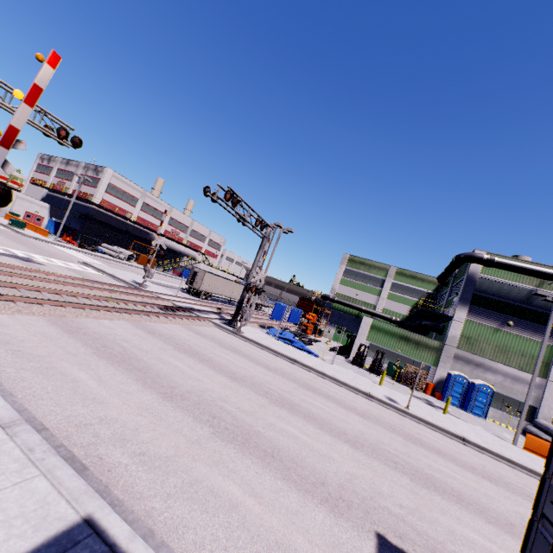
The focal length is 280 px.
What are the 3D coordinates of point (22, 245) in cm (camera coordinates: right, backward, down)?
(-2358, -2562, -284)

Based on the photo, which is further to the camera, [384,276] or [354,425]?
[384,276]

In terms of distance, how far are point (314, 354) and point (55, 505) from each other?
66.4 ft

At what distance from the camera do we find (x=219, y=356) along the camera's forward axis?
543 inches

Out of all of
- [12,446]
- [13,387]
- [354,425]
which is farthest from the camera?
[354,425]

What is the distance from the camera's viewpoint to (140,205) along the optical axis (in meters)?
58.1

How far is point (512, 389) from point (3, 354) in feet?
112

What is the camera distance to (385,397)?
57.2 ft

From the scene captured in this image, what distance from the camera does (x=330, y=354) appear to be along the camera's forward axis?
28641mm

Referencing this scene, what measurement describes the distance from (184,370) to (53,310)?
6.10m

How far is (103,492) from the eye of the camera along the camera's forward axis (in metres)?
4.20

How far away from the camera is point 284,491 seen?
5.83 metres

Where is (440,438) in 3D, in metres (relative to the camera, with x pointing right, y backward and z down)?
(8.18, -13.81, 8.09)

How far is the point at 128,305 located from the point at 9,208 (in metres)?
48.0

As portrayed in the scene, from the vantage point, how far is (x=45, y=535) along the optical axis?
3.20 meters

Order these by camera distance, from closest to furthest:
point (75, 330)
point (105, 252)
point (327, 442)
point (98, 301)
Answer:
1. point (327, 442)
2. point (75, 330)
3. point (98, 301)
4. point (105, 252)

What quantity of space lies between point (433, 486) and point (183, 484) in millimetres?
7873

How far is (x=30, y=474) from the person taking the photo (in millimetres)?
3848

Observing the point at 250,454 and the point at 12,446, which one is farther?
the point at 250,454

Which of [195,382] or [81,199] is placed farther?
[81,199]

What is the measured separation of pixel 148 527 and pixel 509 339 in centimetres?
3195

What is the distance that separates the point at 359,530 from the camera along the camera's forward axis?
550 centimetres

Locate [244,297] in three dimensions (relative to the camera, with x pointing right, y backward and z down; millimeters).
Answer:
(-2668, -22766, 1743)
